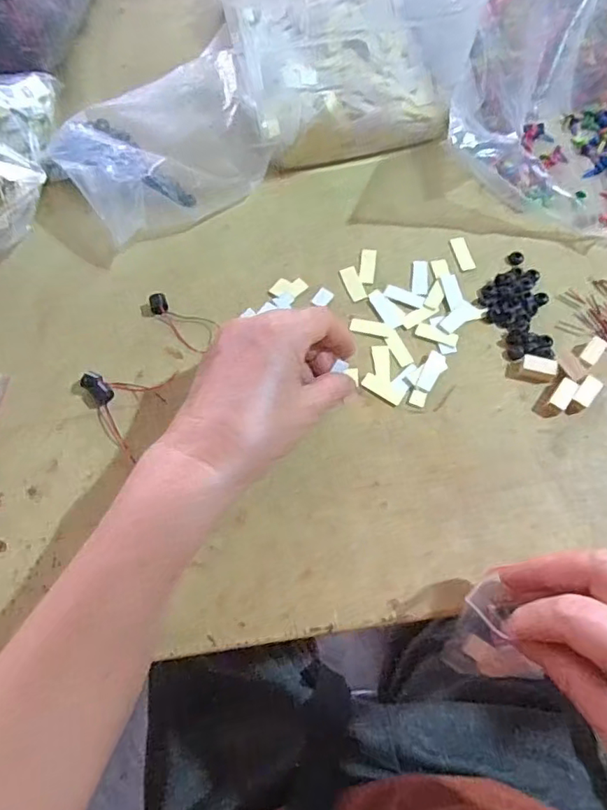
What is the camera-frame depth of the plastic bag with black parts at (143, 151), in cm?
40.9
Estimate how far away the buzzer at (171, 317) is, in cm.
37.4
